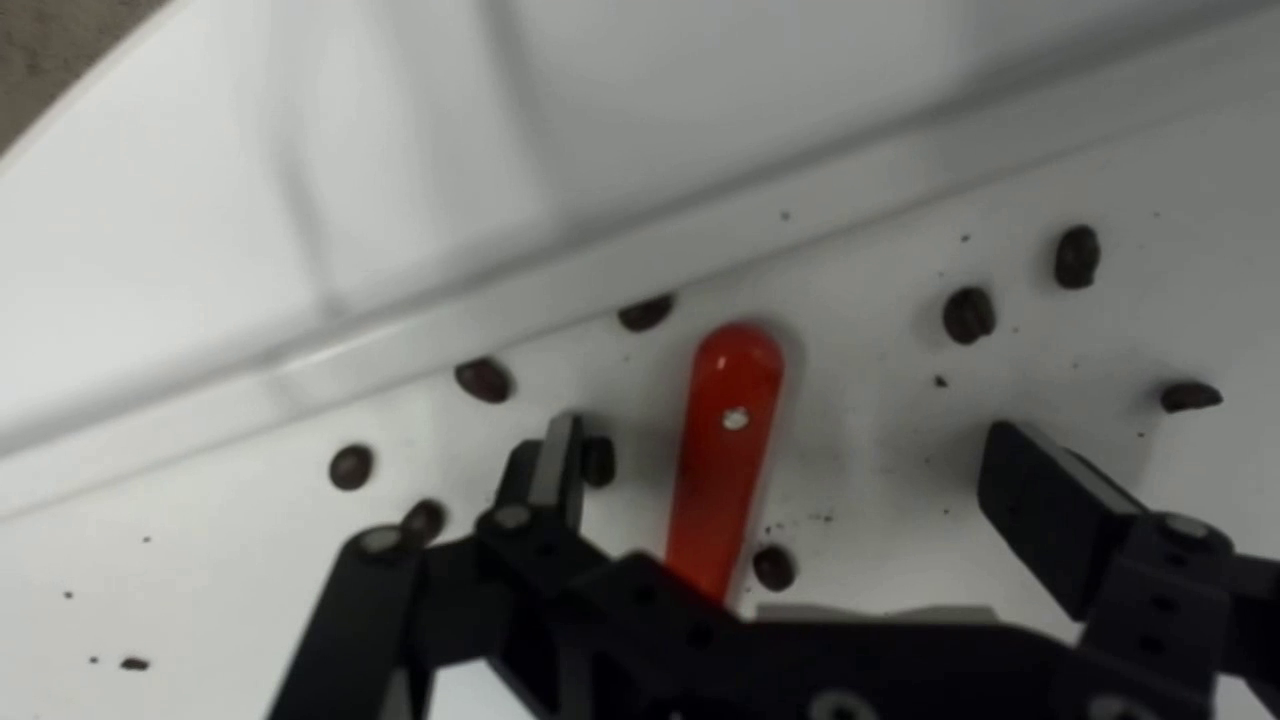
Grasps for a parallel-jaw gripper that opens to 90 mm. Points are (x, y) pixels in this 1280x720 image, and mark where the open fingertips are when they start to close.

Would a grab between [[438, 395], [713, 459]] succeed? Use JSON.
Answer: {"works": false, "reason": "finger_hits_object"}

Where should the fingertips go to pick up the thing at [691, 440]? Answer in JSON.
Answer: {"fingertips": [[624, 436], [812, 460]]}

